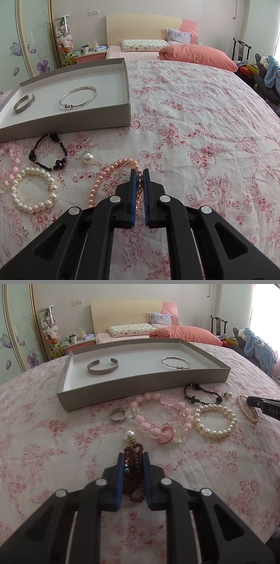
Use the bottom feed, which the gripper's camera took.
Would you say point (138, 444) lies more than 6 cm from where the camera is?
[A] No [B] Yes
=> B
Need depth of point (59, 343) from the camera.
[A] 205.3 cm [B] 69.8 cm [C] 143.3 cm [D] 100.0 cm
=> C
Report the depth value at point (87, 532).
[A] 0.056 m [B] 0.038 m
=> B
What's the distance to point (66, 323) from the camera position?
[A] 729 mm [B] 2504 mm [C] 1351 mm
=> C
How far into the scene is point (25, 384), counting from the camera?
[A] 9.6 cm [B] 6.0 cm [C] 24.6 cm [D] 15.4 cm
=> C
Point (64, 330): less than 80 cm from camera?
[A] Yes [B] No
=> B
